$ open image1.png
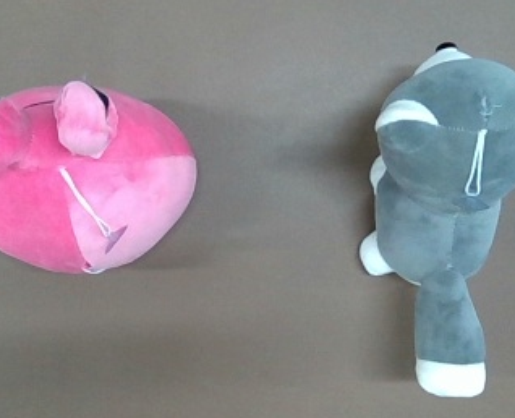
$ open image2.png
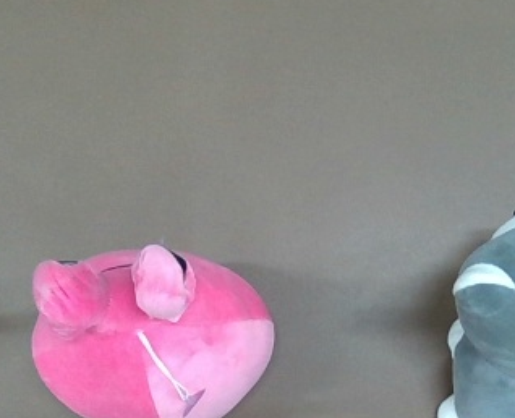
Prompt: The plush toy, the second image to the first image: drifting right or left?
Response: left

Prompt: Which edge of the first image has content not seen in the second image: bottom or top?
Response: bottom

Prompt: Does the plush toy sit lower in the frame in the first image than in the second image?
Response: no

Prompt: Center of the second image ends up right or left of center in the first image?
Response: left

